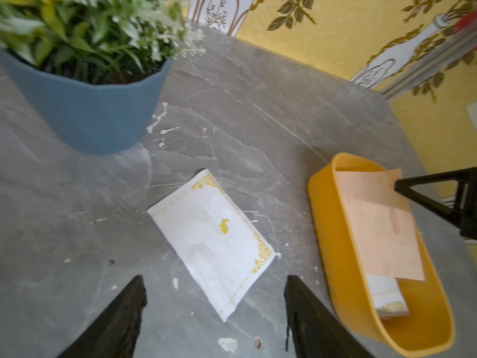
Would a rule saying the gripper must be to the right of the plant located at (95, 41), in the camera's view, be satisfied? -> Yes.
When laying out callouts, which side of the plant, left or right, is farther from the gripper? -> Left.
